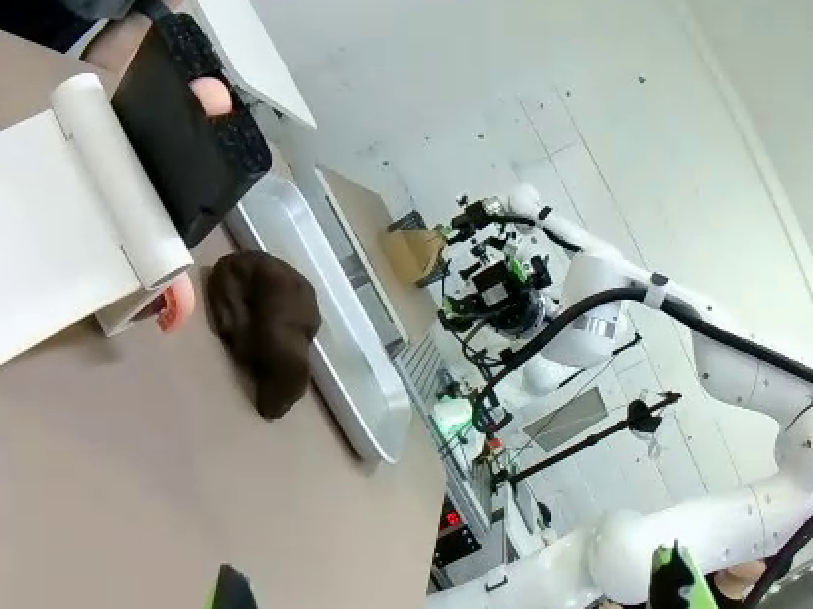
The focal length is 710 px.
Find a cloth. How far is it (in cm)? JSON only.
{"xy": [264, 328], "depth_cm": 54.7}
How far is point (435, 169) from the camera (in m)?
3.892
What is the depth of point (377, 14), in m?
3.658
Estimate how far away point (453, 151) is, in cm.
385.5
